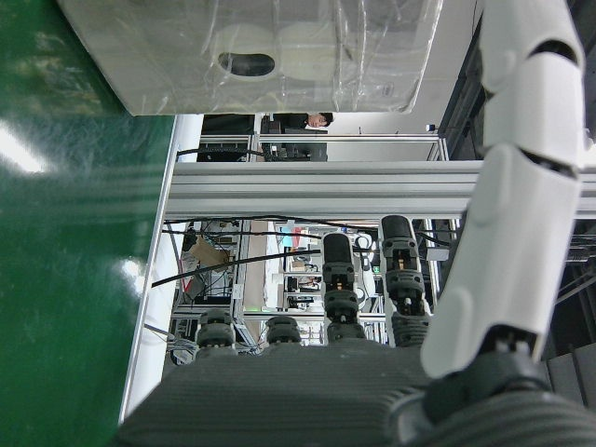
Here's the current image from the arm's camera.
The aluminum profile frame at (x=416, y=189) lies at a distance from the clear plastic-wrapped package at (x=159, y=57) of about 31.4 centimetres.
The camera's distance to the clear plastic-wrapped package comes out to 20.1 centimetres.
